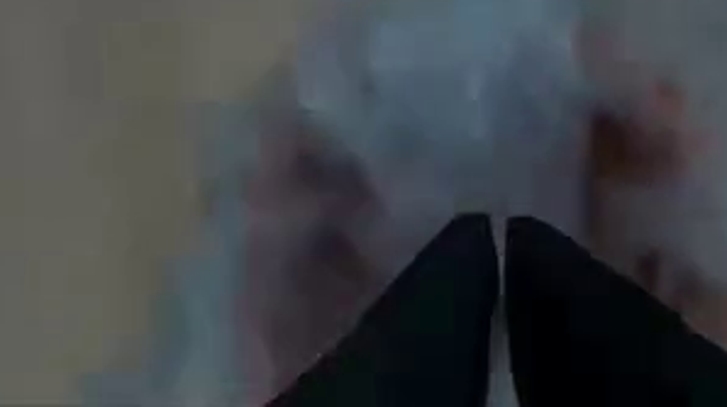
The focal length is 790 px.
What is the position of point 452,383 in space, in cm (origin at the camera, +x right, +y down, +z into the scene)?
(0.7, 1.4, 6.3)

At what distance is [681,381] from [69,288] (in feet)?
0.71

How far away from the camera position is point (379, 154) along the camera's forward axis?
231 millimetres

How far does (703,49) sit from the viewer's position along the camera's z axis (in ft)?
0.71

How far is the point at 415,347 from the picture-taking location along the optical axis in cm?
6.8

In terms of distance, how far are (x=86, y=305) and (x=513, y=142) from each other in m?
0.14

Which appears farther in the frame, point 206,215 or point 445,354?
point 206,215

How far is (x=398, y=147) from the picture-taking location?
23.0 cm

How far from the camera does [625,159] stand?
222 mm

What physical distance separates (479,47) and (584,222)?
0.06 m

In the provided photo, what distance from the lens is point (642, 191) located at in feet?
0.73

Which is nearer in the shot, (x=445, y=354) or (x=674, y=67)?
(x=445, y=354)

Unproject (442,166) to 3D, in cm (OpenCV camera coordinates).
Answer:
(2.3, -1.1, 22.9)

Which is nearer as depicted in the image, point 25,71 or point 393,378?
point 393,378

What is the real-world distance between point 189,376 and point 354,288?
5.6 cm

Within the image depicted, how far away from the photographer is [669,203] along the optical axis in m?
0.22

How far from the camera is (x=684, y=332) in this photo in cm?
7.0

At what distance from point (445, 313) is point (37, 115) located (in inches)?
7.97

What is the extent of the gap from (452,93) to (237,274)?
0.270 ft

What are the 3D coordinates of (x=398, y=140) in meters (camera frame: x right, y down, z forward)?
(0.011, -0.019, 0.230)

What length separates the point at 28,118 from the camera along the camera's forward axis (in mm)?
244
